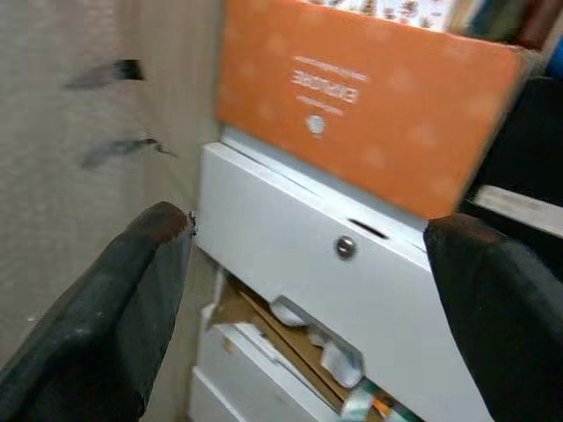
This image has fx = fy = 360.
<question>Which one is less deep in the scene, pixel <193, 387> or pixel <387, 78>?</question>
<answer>Pixel <387, 78>.</answer>
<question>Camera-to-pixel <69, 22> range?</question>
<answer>0.244 meters.</answer>
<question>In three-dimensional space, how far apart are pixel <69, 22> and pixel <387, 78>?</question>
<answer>0.231 meters.</answer>
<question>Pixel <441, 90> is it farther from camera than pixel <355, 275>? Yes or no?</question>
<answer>No.</answer>
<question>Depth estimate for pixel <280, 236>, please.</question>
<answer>0.390 meters.</answer>
